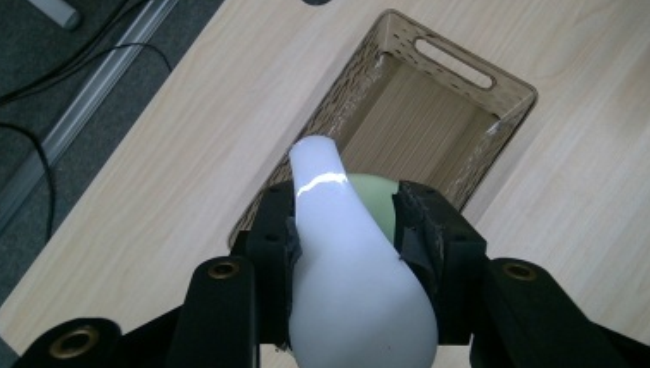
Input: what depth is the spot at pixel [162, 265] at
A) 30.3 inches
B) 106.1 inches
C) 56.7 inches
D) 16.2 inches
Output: D
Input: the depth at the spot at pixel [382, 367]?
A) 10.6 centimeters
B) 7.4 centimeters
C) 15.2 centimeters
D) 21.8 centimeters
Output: B
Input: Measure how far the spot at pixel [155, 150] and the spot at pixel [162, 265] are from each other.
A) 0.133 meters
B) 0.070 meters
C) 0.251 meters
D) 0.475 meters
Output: A
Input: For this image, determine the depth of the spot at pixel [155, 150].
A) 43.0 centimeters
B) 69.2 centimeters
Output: A
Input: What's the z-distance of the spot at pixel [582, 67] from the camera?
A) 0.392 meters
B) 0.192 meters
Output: A
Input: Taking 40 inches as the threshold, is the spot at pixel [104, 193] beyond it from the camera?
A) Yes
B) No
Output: B
